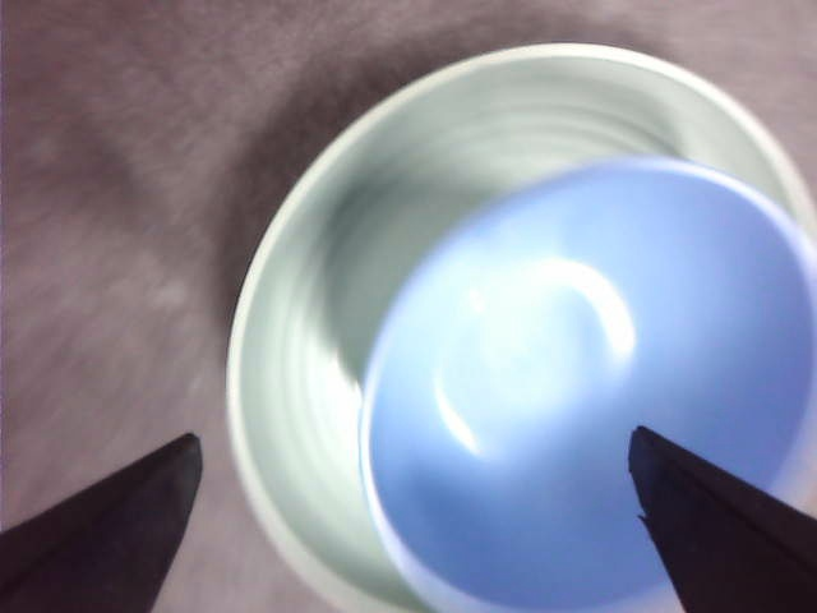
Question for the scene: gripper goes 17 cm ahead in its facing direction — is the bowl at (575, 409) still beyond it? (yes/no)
No

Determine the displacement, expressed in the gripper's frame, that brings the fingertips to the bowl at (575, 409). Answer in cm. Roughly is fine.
Right: 6 cm, down: 4 cm and forward: 8 cm

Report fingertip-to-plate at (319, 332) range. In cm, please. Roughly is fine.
7 cm

